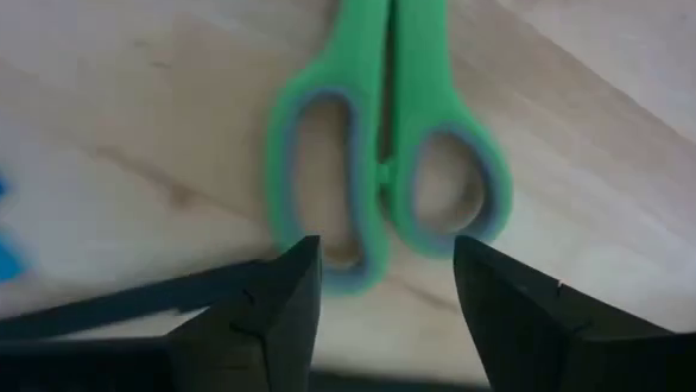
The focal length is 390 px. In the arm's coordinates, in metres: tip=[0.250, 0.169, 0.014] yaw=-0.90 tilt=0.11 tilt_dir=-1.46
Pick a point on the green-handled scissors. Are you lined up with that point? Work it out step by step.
Green-handled scissors: at (380, 152)
Going straight down, the gripper lands at: (390, 233)
Gap right in the picture: about -0.004 m
Gap up in the picture: about 0.025 m
Picture right, in the arm's axes = (cos(yaw), sin(yaw)) = (cos(-0.90), sin(-0.90)) = (0.622, -0.783)
Picture up, in the arm's axes = (-sin(yaw), cos(yaw)) = (0.783, 0.622)
Move = gap right * picture right + gap up * picture up = -0.004 * (0.622, -0.783) + 0.025 * (0.783, 0.622) = (0.017, 0.019) m
Goal = tip + move = (0.250, 0.169) + (0.017, 0.019) = (0.267, 0.188) m
Distance to move = sqrt(0.017^2 + 0.019^2) = 0.025 m
Lined up (within 0.02 m)? 0.025 >= 0.02, so no
